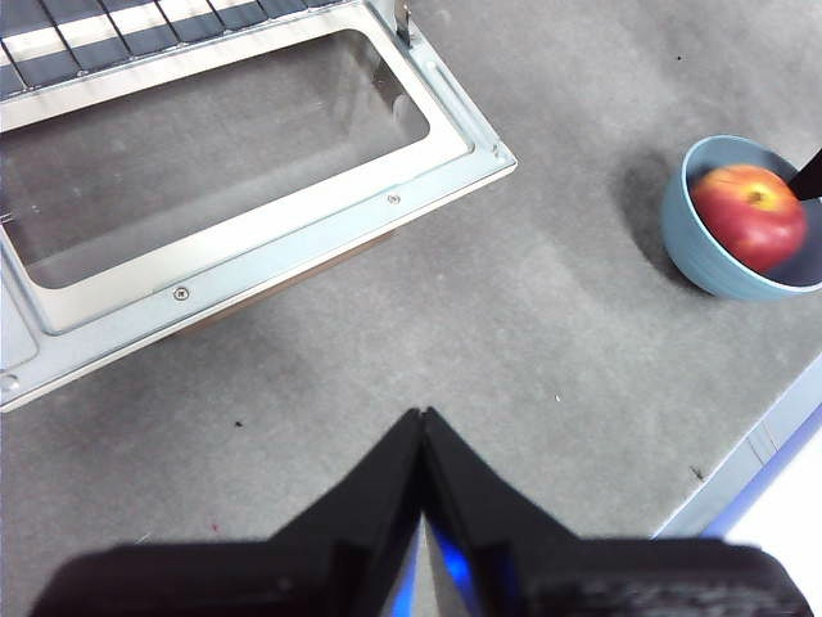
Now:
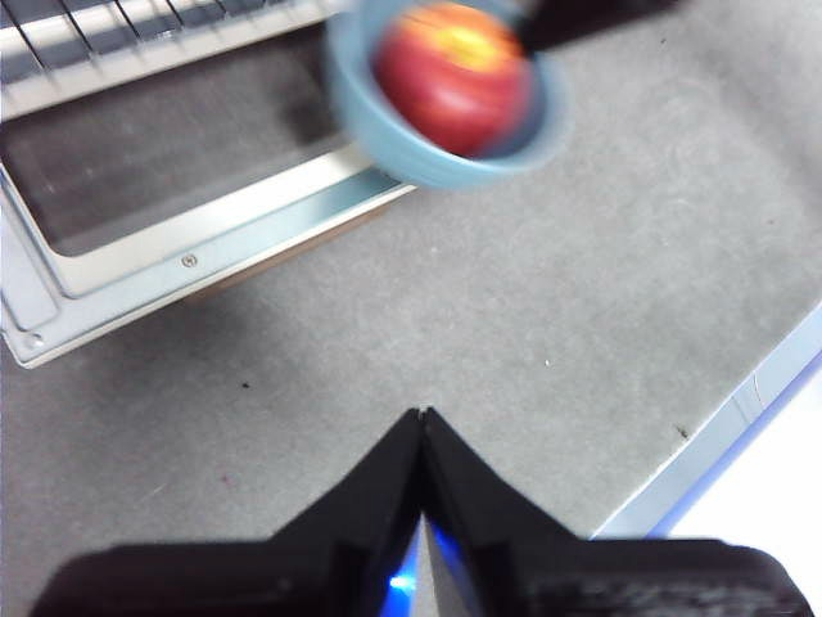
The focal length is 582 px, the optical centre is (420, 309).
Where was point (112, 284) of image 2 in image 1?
[96, 319]
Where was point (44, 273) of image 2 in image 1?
[22, 305]
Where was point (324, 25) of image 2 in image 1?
[329, 37]
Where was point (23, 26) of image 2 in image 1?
[6, 39]
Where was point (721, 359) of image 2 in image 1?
[738, 395]
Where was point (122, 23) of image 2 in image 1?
[114, 37]
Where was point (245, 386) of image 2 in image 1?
[238, 425]
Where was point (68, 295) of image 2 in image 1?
[48, 331]
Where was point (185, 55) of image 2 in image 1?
[182, 70]
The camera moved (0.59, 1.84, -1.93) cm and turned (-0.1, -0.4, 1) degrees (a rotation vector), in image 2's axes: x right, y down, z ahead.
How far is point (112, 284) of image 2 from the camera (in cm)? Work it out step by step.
In image 1: (96, 319)
Lens distortion: small
Corrected for the turn = (96, 319) rotated by (0.1, 0.4, -1) degrees = (102, 324)
Shift in y = 324 - 284 = 40 px
Pixels from centre = 324 - 309 = 15 px
Depth = (focal length * move down - pixels from centre * move ahead) / shift = (582 * 1.84 - 15 * (-1.93)) / 40 = (1070.88 - (-28.95)) / 40 = 1099.83 / 40 = 27.5 cm
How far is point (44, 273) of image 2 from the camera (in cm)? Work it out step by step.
In image 1: (22, 305)
Lens distortion: small
Corrected for the turn = (22, 305) rotated by (0.1, 0.4, -1) degrees = (28, 311)
Shift in y = 311 - 273 = 38 px
Pixels from centre = 311 - 309 = 2 px
Depth = (focal length * move down - pixels from centre * move ahead) / shift = (582 * 1.84 - 2 * (-1.93)) / 38 = (1070.88 - (-3.86)) / 38 = 1074.74 / 38 = 28.3 cm
